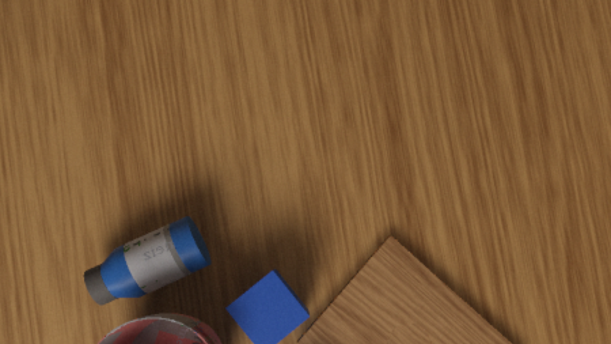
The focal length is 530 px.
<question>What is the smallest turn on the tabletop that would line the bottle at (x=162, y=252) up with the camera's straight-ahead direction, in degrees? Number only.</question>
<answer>61</answer>
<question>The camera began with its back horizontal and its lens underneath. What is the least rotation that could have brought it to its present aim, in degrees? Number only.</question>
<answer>9</answer>
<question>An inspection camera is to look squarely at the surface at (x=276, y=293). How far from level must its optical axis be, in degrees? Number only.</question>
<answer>90</answer>
